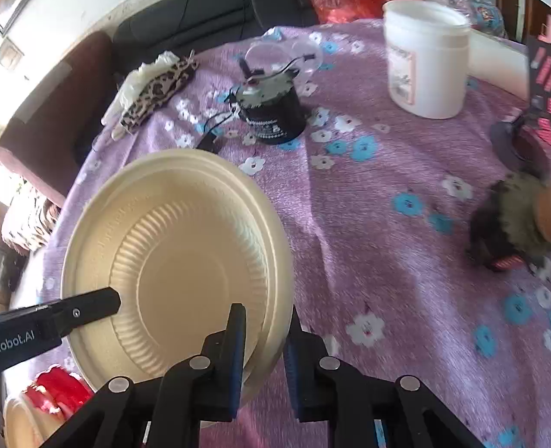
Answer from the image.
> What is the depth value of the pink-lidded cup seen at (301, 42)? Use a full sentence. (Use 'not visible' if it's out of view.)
not visible
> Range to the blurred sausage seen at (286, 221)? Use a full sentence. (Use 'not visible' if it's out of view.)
not visible
